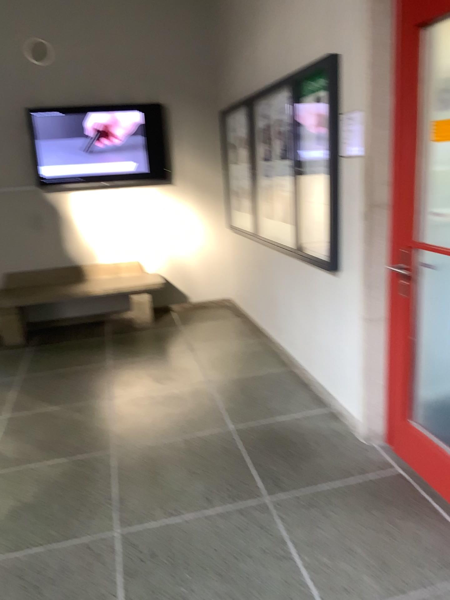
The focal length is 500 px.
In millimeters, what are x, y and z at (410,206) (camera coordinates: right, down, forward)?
(808, -403, 2195)

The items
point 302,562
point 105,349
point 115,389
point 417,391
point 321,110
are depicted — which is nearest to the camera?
point 302,562

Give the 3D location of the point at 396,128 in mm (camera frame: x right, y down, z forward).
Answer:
(750, -746, 2207)

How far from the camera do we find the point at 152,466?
2.62 m

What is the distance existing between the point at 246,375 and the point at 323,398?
0.68 meters

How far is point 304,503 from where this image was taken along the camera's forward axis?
2.27m

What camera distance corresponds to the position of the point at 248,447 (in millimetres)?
2744

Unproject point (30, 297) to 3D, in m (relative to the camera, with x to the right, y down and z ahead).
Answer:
(-1.83, -0.01, 4.69)

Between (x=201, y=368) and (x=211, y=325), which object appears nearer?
(x=201, y=368)

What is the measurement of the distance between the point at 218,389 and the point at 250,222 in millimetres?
1609

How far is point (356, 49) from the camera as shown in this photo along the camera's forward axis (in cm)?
240

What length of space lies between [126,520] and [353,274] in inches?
65.1

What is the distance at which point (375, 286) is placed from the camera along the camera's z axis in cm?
250

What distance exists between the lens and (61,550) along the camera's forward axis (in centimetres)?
209

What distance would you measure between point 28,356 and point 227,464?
99.2 inches

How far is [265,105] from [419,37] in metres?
1.71

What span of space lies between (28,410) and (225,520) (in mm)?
1775

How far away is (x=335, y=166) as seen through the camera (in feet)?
8.95

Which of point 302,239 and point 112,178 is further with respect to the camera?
point 112,178

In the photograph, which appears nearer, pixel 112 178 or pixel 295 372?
pixel 295 372

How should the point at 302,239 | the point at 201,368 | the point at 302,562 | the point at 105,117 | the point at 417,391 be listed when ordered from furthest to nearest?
the point at 105,117
the point at 201,368
the point at 302,239
the point at 417,391
the point at 302,562

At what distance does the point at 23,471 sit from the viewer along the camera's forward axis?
2.66 metres

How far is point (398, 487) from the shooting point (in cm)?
234
